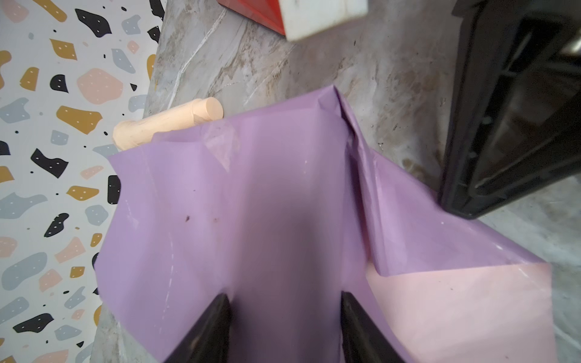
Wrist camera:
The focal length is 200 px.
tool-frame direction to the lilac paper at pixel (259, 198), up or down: up
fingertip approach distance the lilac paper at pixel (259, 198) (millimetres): 16
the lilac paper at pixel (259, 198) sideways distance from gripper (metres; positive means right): -0.011
